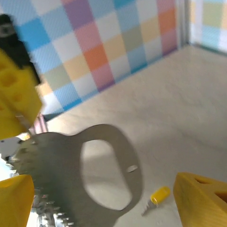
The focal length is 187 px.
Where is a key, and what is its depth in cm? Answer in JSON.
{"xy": [159, 195], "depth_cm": 40.8}
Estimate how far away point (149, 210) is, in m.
0.40
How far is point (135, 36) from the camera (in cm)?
76.8
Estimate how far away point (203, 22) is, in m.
0.73
